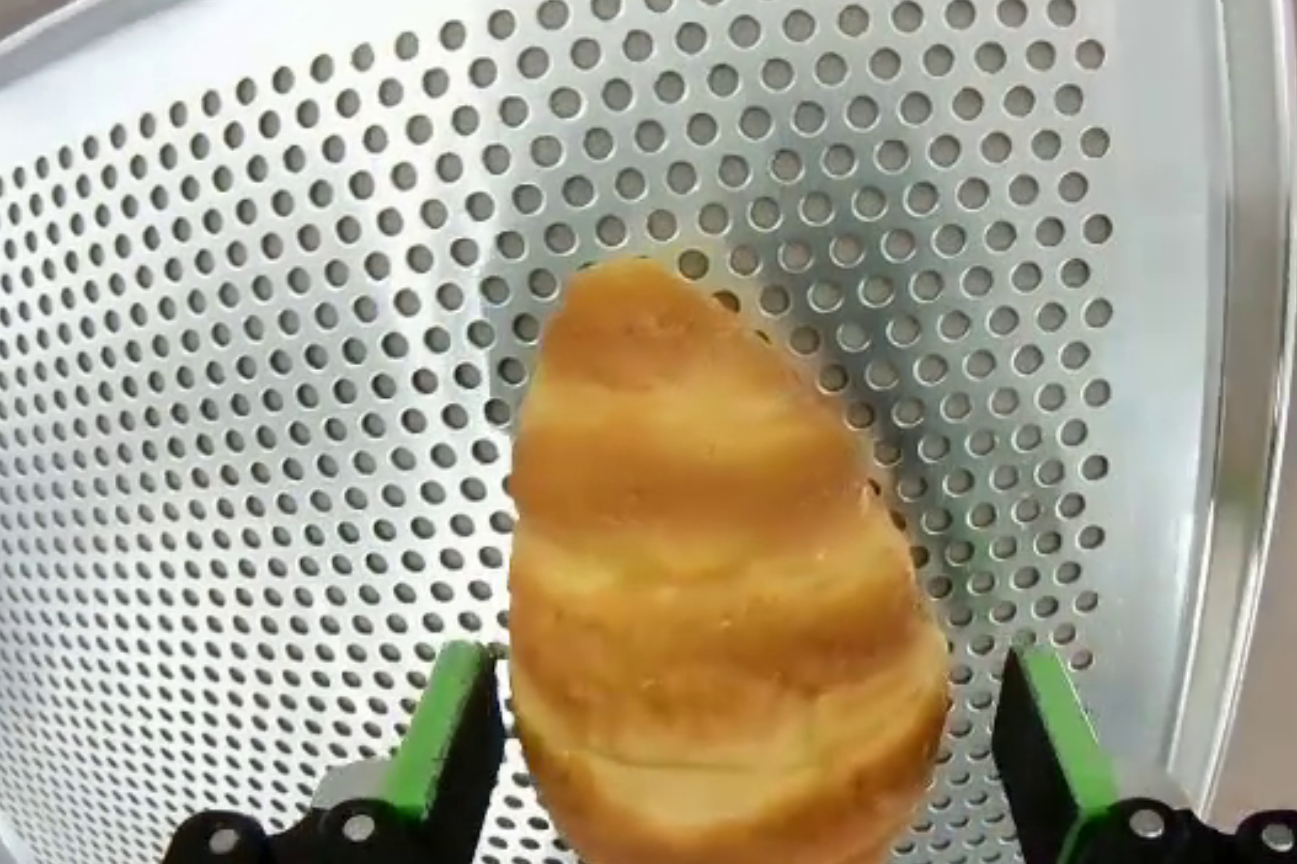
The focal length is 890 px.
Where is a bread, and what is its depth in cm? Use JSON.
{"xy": [700, 542], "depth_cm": 11.4}
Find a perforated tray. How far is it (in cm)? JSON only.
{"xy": [203, 299], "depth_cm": 14.4}
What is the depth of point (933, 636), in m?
0.13
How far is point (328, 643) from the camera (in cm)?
17.0
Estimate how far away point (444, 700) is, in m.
0.12
